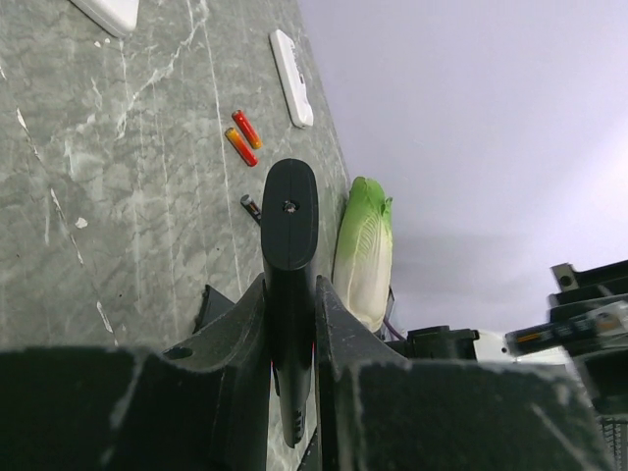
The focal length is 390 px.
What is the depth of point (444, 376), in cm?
3.3
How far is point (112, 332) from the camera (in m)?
0.20
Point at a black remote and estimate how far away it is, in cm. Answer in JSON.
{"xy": [289, 221], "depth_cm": 9.5}
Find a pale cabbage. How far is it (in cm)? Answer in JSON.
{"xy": [363, 250], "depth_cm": 52.5}
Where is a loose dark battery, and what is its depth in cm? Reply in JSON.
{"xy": [252, 206], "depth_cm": 36.0}
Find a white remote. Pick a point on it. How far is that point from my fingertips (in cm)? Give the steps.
Where the fingertips would meet: pixel (297, 283), depth ≈ 14.9 cm
White remote: pixel (292, 79), depth ≈ 52.0 cm
Ahead = object depth - fingertip depth = 52.0 - 14.9 = 37.1 cm
Right of the fingertips ≈ -2.1 cm
Down from the fingertips ≈ -23.2 cm
Distance = √(ahead² + right² + down²) = √(37.1² + (-2.1)² + (-23.2)²) = 43.8 cm
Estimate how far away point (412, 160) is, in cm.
74.2
